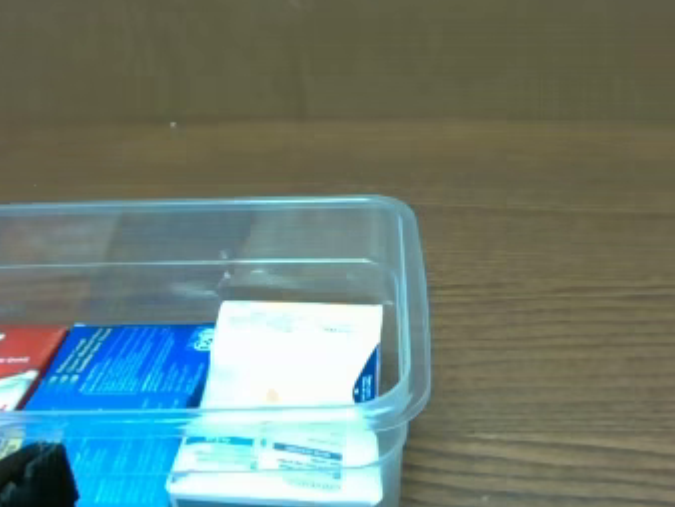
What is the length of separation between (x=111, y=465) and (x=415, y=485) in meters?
0.128

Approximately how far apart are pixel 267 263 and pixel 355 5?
320 mm

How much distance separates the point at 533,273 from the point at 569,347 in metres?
0.068

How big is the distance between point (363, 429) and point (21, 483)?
0.431 ft

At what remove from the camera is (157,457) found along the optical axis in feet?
0.854

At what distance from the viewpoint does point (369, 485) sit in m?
0.232

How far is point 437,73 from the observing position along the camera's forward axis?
583 mm

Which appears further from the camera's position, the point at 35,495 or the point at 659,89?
the point at 659,89

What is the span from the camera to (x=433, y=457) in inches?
11.83

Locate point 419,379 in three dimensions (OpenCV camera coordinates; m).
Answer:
(0.027, 0.041, 0.212)

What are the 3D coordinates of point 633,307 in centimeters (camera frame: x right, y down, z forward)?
(17.5, 3.2, 37.3)

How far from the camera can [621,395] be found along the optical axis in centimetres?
32.0

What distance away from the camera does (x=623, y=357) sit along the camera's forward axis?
13.47 inches

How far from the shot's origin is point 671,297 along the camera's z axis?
377 mm

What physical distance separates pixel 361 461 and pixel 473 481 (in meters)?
0.084

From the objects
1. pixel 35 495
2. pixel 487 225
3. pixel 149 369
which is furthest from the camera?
pixel 487 225

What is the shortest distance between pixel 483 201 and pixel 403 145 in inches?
4.50

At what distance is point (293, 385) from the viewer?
0.930ft

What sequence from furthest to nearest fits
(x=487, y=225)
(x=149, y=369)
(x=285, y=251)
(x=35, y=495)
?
1. (x=487, y=225)
2. (x=285, y=251)
3. (x=149, y=369)
4. (x=35, y=495)

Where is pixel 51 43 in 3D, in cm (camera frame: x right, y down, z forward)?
(-26.7, -19.7, 61.7)

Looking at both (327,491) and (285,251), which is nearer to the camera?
(327,491)

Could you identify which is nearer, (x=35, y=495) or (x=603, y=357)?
(x=35, y=495)

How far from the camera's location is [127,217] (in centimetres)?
32.0
